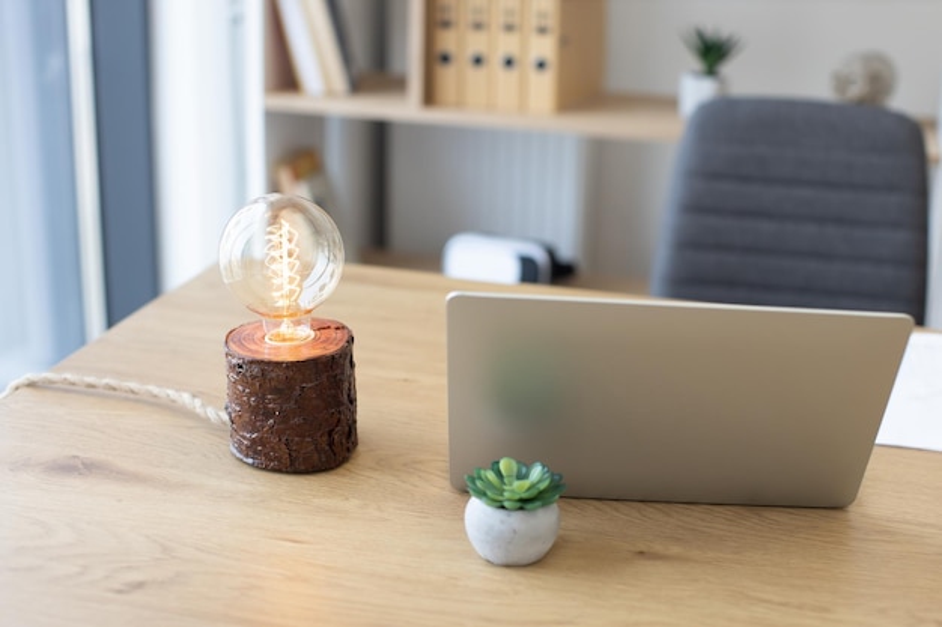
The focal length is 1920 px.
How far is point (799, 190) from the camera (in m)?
2.083
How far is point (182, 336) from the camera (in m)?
1.726
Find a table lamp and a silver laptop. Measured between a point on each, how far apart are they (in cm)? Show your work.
Table lamp: pixel (286, 339), depth ≈ 150.5 cm
Silver laptop: pixel (673, 397), depth ≈ 141.4 cm
Offset in the image plane ≈ 29.7 cm
Depth offset = 150.5 - 141.4 = 9.1 cm
Distance = √(offset in the image plane² + depth offset²) = √(29.7² + 9.1²) = 31.1 cm
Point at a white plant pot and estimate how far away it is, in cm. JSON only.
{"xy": [510, 533], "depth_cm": 136.1}
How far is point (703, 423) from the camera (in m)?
1.426
